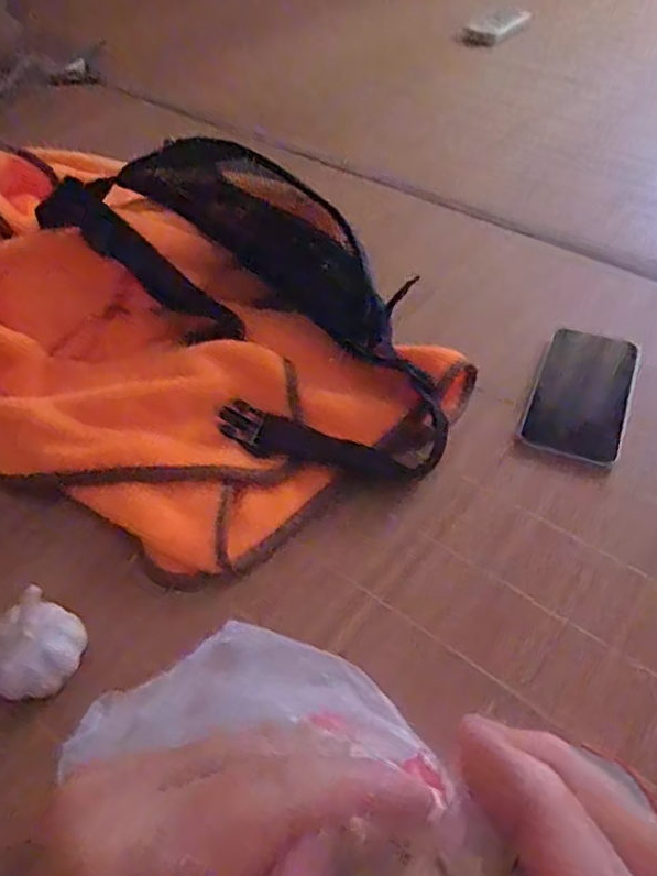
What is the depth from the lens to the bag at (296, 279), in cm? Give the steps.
Edge pixels: (143, 155), (425, 475)
Actual span across the line of sight ≈ 34.4 cm
Apparent span = √((425 − 143)² + (475 − 155)²) = 427 px
Focal length ≈ 680 px
Distance from the camera = focal length × actual span / apparent span = 680 × 34.4 / 427 = 54.8 cm
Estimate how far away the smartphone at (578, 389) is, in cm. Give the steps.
Edge pixels: (595, 334), (564, 457)
Actual span across the line of sight ≈ 10.1 cm
Apparent span = √((595 − 564)² + (457 − 334)²) = 127 px
Distance from the camera = focal length × actual span / apparent span = 680 × 10.1 / 127 = 54.1 cm
